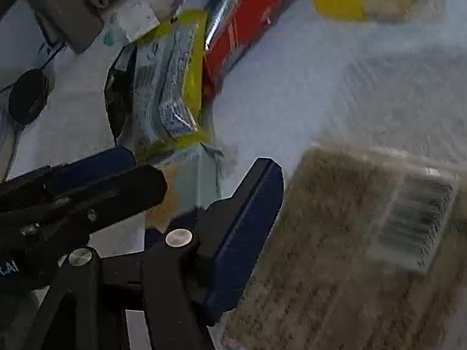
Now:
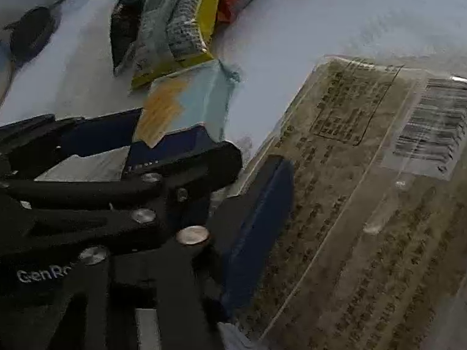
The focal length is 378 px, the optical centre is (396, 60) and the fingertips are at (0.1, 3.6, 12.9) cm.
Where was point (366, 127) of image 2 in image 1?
[353, 214]
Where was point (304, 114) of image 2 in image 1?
[297, 199]
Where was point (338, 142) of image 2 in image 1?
[329, 226]
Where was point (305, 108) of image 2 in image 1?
[297, 193]
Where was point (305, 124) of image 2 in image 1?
[299, 209]
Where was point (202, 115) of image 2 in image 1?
[198, 197]
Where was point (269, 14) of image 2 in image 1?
[250, 85]
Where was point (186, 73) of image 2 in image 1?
[181, 156]
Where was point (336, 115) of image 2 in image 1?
[326, 201]
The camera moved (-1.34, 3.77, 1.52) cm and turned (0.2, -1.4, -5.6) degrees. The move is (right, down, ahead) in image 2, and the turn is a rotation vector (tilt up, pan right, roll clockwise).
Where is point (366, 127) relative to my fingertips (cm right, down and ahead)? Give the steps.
In image 1: (353, 214)
Lens distortion: too large to triangulate
Depth ~ 12.6 cm
Right of the camera = (x - centre x) * depth / focal length = (366 - 396) * 12.6 / 378 = -1.0 cm
Down from the camera = (y - centre y) * depth / focal length = (127 - 60) * 12.6 / 378 = 2.2 cm
Offset = (right, down, depth) - fingertips = (-1.0, 2.2, 12.6) - (0.1, 3.6, 12.9) = (-1.1, -1.4, -0.3) cm
Between the fingers? maybe
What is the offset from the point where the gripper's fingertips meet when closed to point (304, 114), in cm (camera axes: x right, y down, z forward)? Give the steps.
In image 1: (297, 199)
Lens distortion: too large to triangulate
Depth ~ 13.8 cm
Right of the camera = (x - centre x) * depth / focal length = (304 - 396) * 13.8 / 378 = -3.4 cm
Down from the camera = (y - centre y) * depth / focal length = (114 - 60) * 13.8 / 378 = 2.0 cm
Offset = (right, down, depth) - fingertips = (-3.4, 2.0, 13.8) - (0.1, 3.6, 12.9) = (-3.5, -1.6, 0.9) cm
Between the fingers? maybe
